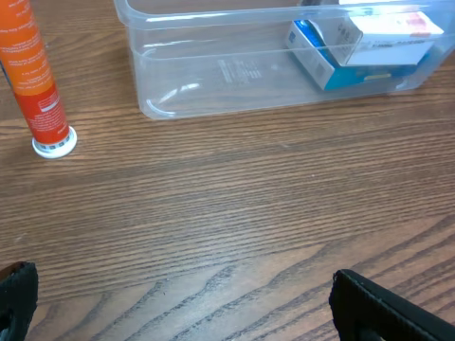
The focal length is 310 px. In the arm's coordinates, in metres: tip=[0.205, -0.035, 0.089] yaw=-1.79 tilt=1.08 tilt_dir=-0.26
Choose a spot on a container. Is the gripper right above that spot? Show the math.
Container: at (216, 65)
Spot straight below the gripper: (169, 330)
Gap right in the picture ~ 0.029 m
Gap up in the picture ~ 0.169 m
Picture right, in the arm's axes = (cos(yaw), sin(yaw)) = (cos(-1.79), sin(-1.79)) = (-0.217, -0.976)
Picture up, in the arm's axes = (-sin(yaw), cos(yaw)) = (0.976, -0.217)
Move = gap right * picture right + gap up * picture up = 0.029 * (-0.217, -0.976) + 0.169 * (0.976, -0.217) = (0.159, -0.065) m
Goal = tip + move = (0.205, -0.035) + (0.159, -0.065) = (0.364, -0.100) m
Distance to move = sqrt(0.159**2 + (-0.065)**2) = 0.172 m
Lined up (within 0.02 m)? 0.172 >= 0.02, so no
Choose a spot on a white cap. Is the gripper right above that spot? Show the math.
White cap: at (56, 151)
Spot straight below the gripper: (169, 330)
Gap right in the picture ~ -0.091 m
Gap up in the picture ~ 0.122 m
Picture right, in the arm's axes = (cos(yaw), sin(yaw)) = (cos(-1.79), sin(-1.79)) = (-0.217, -0.976)
Picture up, in the arm's axes = (-sin(yaw), cos(yaw)) = (0.976, -0.217)
Move = gap right * picture right + gap up * picture up = -0.091 * (-0.217, -0.976) + 0.122 * (0.976, -0.217) = (0.139, 0.062) m
Goal = tip + move = (0.205, -0.035) + (0.139, 0.062) = (0.344, 0.027) m
Distance to move = sqrt(0.139**2 + 0.062**2) = 0.152 m
Lined up (within 0.02 m)? 0.152 >= 0.02, so no
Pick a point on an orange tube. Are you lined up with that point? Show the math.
Orange tube: at (6, 15)
Spot straight below the gripper: (169, 330)
Gap right in the picture ~ -0.090 m
Gap up in the picture ~ 0.127 m
Picture right, in the arm's axes = (cos(yaw), sin(yaw)) = (cos(-1.79), sin(-1.79)) = (-0.217, -0.976)
Picture up, in the arm's axes = (-sin(yaw), cos(yaw)) = (0.976, -0.217)
Move = gap right * picture right + gap up * picture up = -0.090 * (-0.217, -0.976) + 0.127 * (0.976, -0.217) = (0.143, 0.060) m
Goal = tip + move = (0.205, -0.035) + (0.143, 0.060) = (0.348, 0.025) m
Distance to move = sqrt(0.143**2 + 0.060**2) = 0.155 m
Lined up (within 0.02 m)? 0.155 >= 0.02, so no
